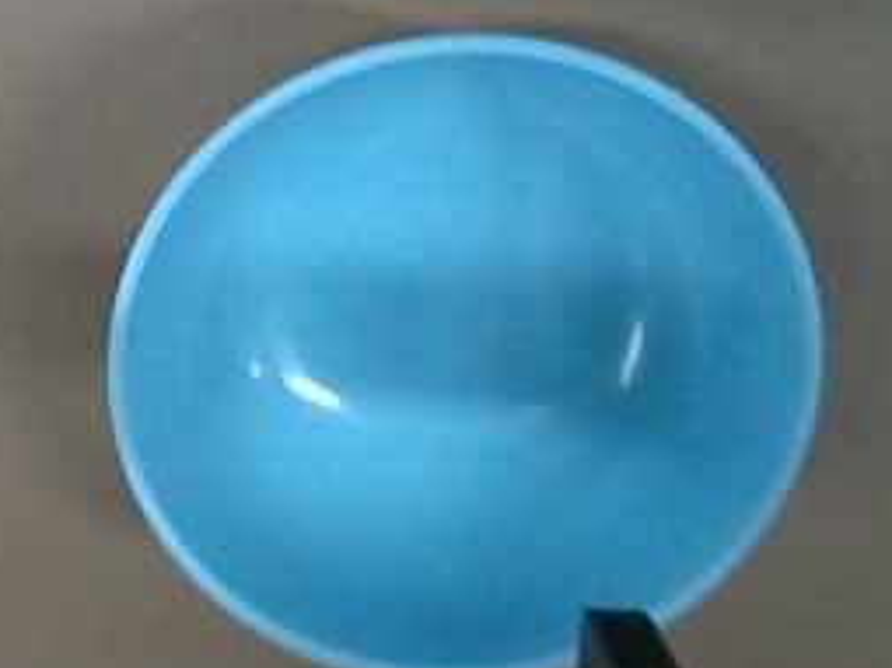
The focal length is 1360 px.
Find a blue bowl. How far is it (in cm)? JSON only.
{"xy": [470, 337], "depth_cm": 30.6}
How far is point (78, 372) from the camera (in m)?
0.313
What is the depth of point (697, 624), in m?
0.330
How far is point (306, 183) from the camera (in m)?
0.294
